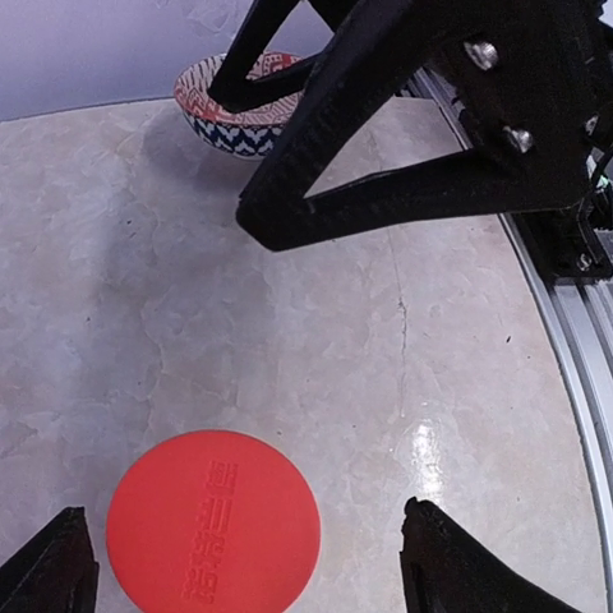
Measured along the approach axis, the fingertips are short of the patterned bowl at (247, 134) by 0.233 m.
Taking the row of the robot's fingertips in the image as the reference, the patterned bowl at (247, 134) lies above it.
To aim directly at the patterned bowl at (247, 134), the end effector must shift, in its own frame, up.
